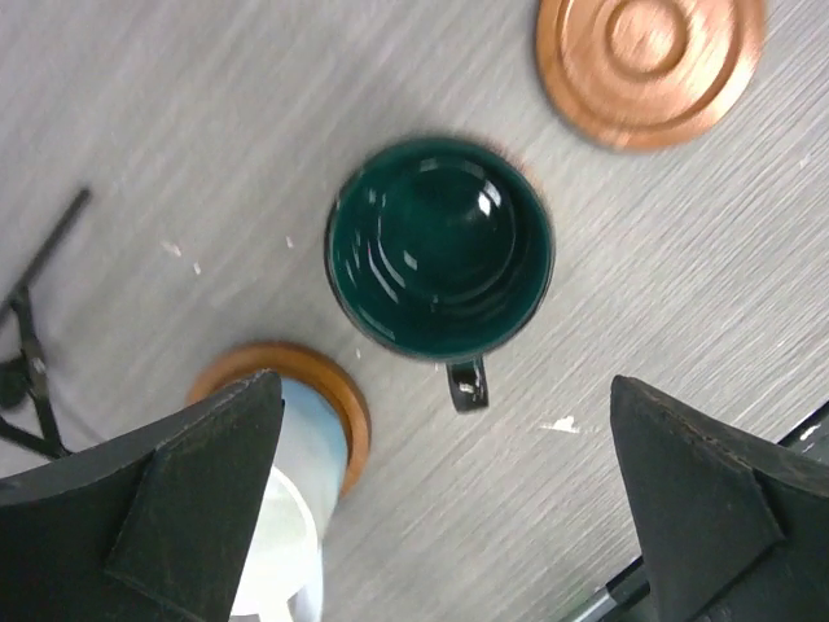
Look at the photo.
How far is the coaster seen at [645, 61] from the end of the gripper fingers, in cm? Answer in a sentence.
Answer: The distance from the fingertips to the coaster seen at [645, 61] is 21.3 cm.
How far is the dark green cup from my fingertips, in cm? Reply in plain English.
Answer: Distance from the fingertips to the dark green cup: 15.9 cm.
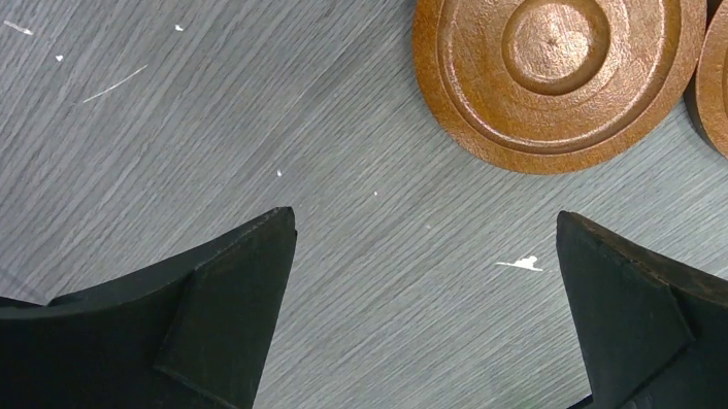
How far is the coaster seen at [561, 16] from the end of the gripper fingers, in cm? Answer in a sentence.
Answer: The distance from the fingertips to the coaster seen at [561, 16] is 9.2 cm.
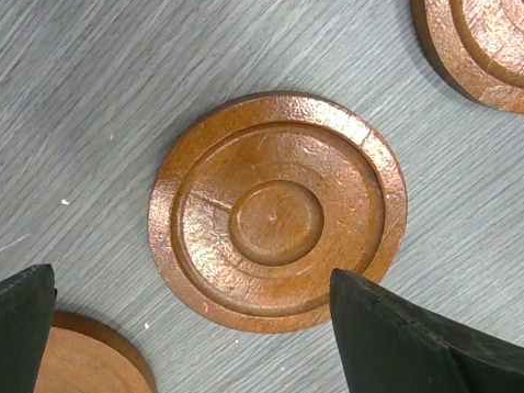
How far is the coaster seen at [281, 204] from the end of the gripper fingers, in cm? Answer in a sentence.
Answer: The distance from the fingertips to the coaster seen at [281, 204] is 6.9 cm.
